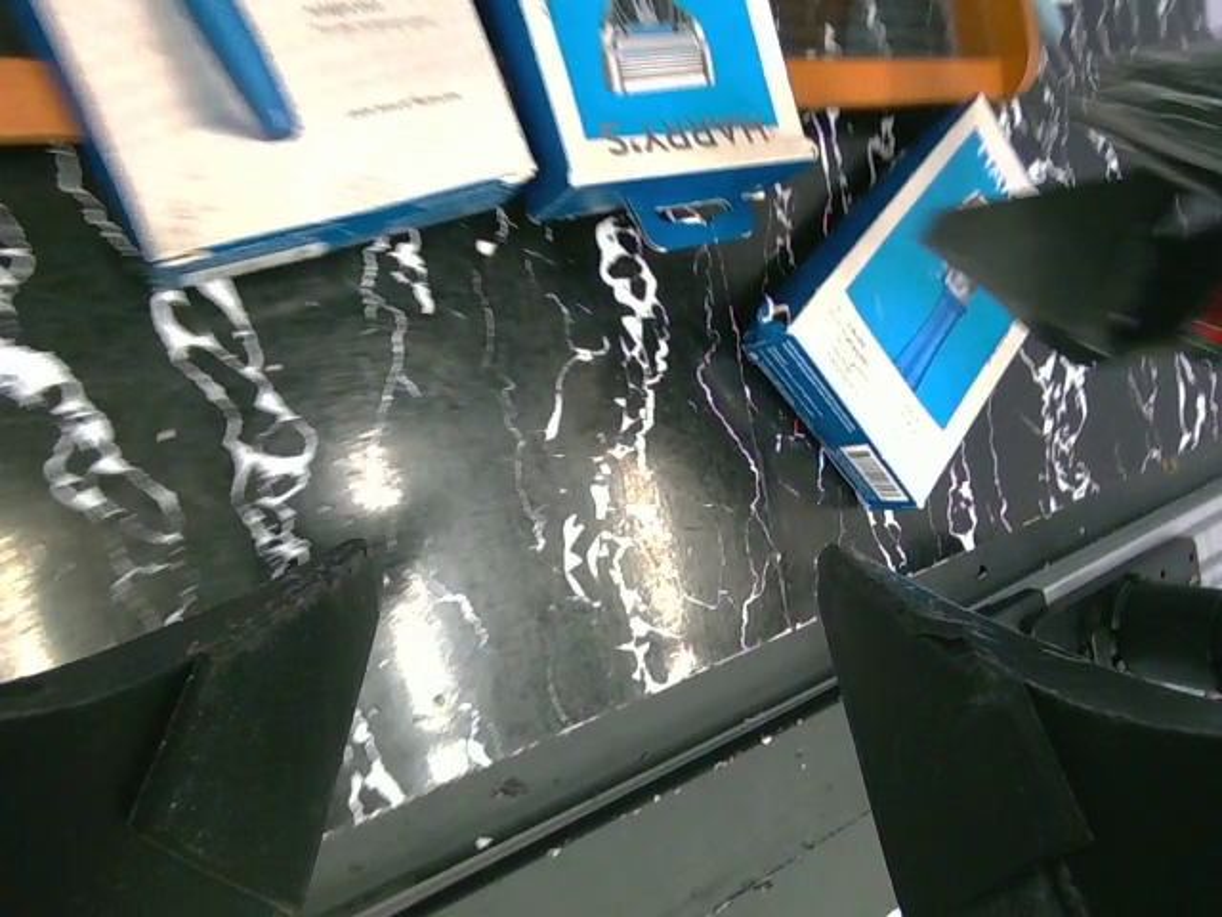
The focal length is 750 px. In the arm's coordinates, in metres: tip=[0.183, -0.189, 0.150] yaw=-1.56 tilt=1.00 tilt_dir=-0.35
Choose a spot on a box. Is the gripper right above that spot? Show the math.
Box: at (881, 342)
Spot straight below the gripper: (419, 530)
Offset right in the image ≈ 0.200 m
Offset up in the image ≈ 0.086 m
Image right, in the arm's axes = (cos(yaw), sin(yaw)) = (cos(-1.56), sin(-1.56)) = (0.011, -1.000)
Image up, in the arm's axes = (-sin(yaw), cos(yaw)) = (1.000, 0.011)
Move = offset right · image right + offset up · image up = 0.200 · (0.011, -1.000) + 0.086 · (1.000, 0.011) = (0.088, -0.199) m
New position = tip + move = (0.183, -0.189) + (0.088, -0.199) = (0.271, -0.388) m
Length of the move = √(0.088² + (-0.199)²) = 0.218 m
Lined up (within 0.02 m)? 0.218 ≥ 0.02, so no
